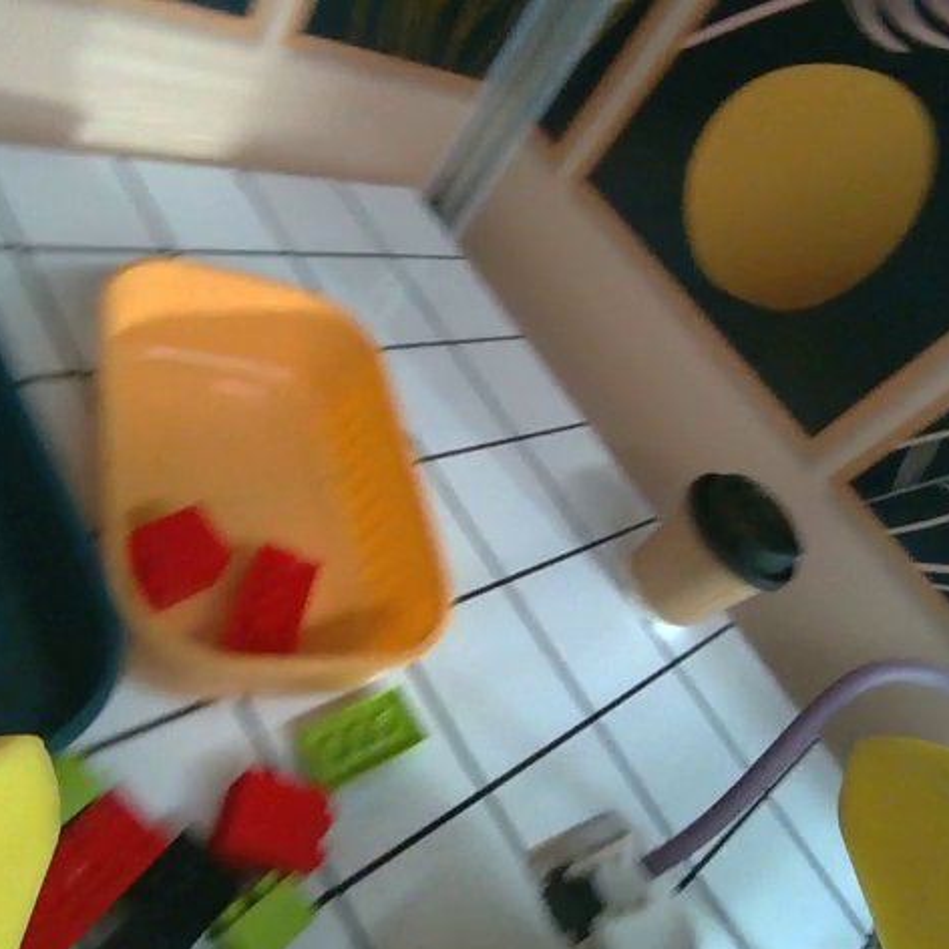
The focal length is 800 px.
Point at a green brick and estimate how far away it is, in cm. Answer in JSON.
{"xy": [364, 734], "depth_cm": 38.9}
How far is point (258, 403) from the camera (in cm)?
49.1
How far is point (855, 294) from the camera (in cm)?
58.4
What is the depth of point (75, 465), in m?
0.404
